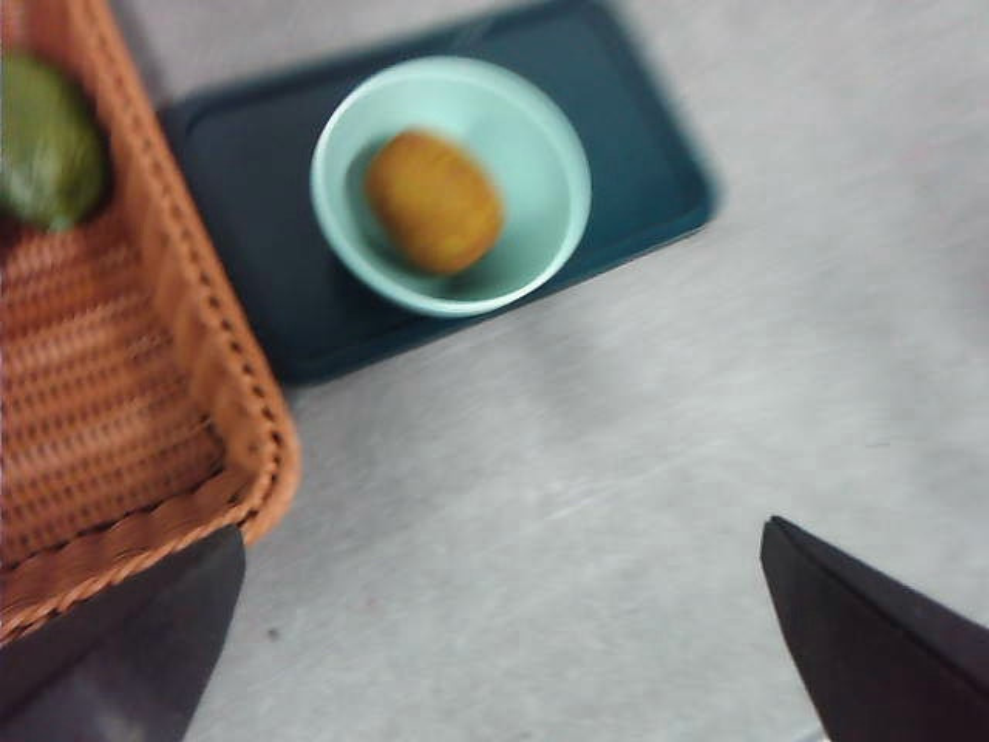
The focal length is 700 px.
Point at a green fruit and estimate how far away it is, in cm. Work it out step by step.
Pixel: (53, 153)
Endpoints: (54, 68), (54, 229)
Span in the image = 229 - 68 = 161 px
Actual span: about 7.0 cm
Depth = focal length * actual span / span in the image = 700 * 7.0 / 161 = 30.4 cm
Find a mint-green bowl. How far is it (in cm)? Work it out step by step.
Pixel: (472, 101)
Endpoints: (355, 90), (546, 281)
Span in the image = sqrt((546 - 355)^2 + (281 - 90)^2) = 270 px
Actual span: about 12.4 cm
Depth = focal length * actual span / span in the image = 700 * 12.4 / 270 = 32.1 cm
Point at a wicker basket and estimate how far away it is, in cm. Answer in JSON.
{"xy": [149, 436], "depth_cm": 31.3}
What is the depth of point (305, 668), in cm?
31.2
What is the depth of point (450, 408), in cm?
34.9
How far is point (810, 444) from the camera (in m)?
0.38
